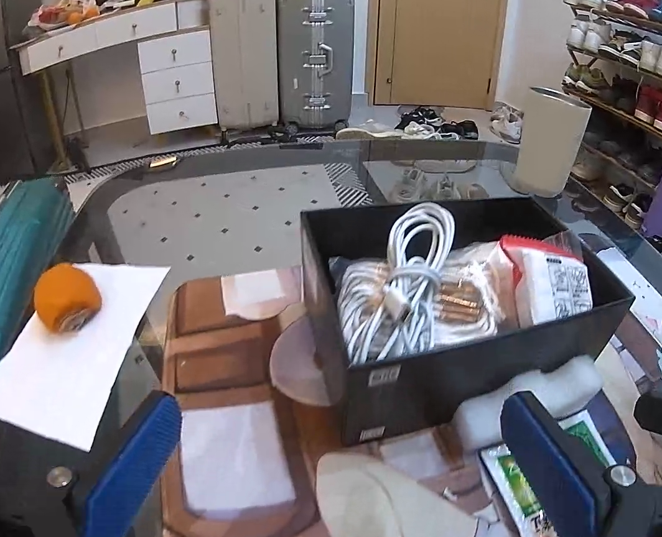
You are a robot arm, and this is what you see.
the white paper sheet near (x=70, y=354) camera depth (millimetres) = 226
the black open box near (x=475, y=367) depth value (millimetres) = 161
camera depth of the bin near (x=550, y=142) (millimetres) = 385
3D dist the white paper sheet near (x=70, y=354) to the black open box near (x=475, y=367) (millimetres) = 265
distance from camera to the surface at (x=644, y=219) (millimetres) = 1126
